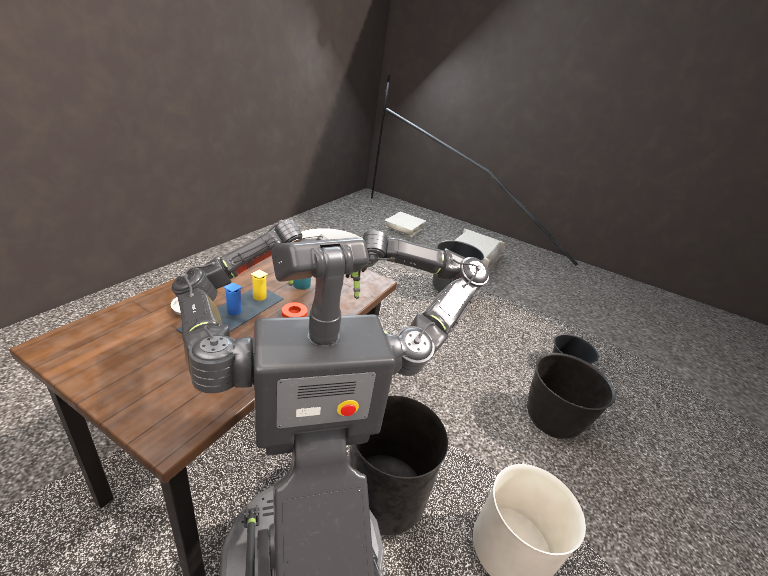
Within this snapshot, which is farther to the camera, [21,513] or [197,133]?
[197,133]

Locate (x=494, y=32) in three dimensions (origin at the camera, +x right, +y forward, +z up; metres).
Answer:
(1.040, 3.780, 2.405)

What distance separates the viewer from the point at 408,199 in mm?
4929

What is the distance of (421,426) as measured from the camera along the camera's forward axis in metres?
1.70

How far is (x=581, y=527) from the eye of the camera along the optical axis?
1.43m

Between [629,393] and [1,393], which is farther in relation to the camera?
[629,393]

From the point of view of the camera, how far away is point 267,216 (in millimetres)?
3748

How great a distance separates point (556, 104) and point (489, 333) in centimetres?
238.9

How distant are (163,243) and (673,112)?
165.67 inches

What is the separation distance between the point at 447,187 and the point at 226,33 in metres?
2.68

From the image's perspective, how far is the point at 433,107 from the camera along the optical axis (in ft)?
14.23

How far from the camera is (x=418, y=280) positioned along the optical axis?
336.4cm

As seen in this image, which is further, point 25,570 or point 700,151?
point 700,151

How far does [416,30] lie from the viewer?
4.11 meters

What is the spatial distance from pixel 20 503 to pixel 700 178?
4.85 m

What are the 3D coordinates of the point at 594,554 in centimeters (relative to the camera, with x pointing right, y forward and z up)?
(87.4, 166.7, -110.6)

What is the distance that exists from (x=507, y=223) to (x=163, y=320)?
384.3cm

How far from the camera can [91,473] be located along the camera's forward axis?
1.43 meters

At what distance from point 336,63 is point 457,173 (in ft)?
5.51

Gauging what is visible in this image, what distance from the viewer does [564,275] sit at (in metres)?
3.87

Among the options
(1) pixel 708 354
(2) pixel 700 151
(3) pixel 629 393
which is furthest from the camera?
(2) pixel 700 151

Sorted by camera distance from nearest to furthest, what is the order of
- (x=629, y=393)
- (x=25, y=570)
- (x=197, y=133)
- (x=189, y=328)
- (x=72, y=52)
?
(x=189, y=328) < (x=25, y=570) < (x=72, y=52) < (x=629, y=393) < (x=197, y=133)

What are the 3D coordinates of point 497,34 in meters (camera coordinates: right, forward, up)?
(1.067, 3.775, 2.382)
